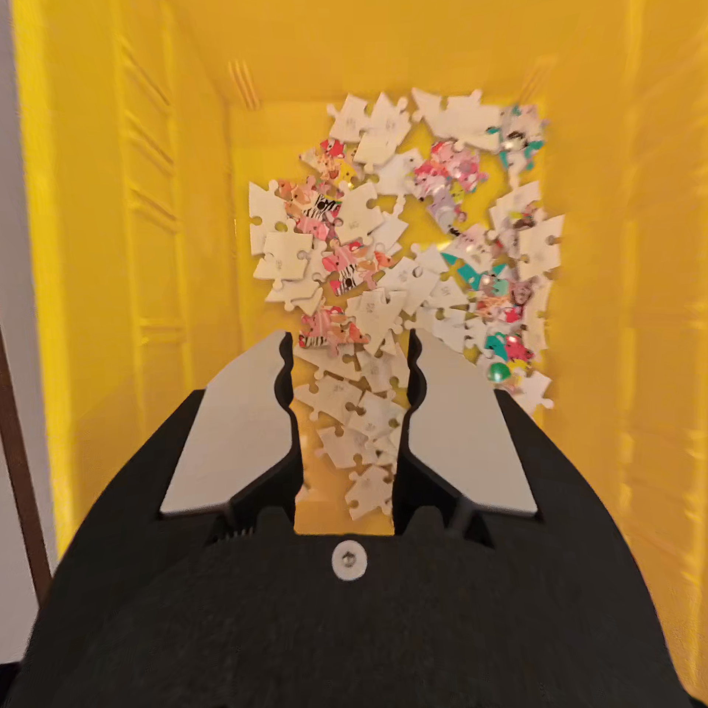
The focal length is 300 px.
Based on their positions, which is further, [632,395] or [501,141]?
[501,141]

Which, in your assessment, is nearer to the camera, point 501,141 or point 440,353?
point 440,353

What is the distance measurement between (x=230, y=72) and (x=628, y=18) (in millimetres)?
179

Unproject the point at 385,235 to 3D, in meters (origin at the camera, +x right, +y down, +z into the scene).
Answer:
(0.018, -0.068, 0.170)

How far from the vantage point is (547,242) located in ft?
0.555

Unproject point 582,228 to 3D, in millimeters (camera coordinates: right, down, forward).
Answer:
(116, -64, 151)

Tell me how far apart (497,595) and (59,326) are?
114 mm

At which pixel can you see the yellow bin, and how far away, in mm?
(114, 229), 94 mm

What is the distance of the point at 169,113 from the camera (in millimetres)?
120

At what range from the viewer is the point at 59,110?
0.260 feet

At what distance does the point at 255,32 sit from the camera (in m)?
0.134

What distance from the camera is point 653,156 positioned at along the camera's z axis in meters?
0.119

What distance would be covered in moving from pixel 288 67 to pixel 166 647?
21.6cm

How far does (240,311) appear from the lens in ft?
0.576

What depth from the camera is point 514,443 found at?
0.242 feet

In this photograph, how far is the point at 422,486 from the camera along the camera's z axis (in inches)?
2.73

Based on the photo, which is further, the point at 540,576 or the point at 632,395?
the point at 632,395

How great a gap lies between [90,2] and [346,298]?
0.135 meters
